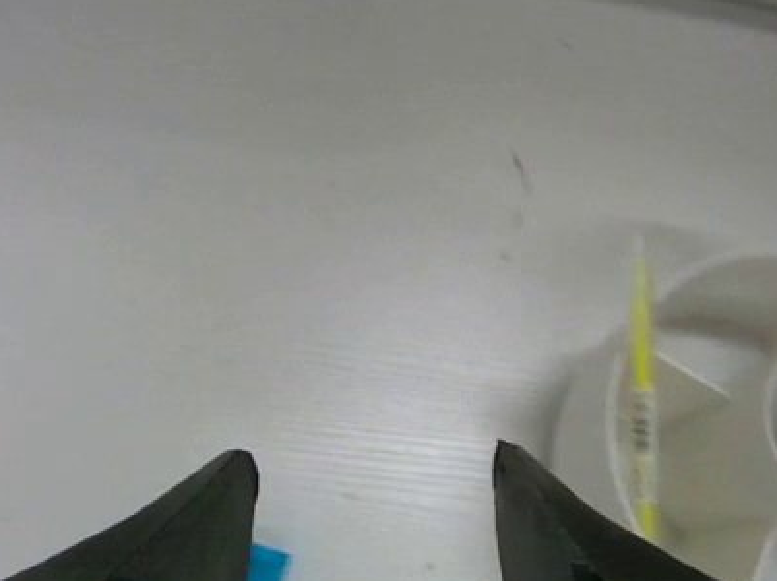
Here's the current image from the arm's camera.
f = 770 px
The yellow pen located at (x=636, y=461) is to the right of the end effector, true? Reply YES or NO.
YES.
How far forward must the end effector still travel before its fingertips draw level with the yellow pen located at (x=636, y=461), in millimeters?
Approx. 64 millimeters.
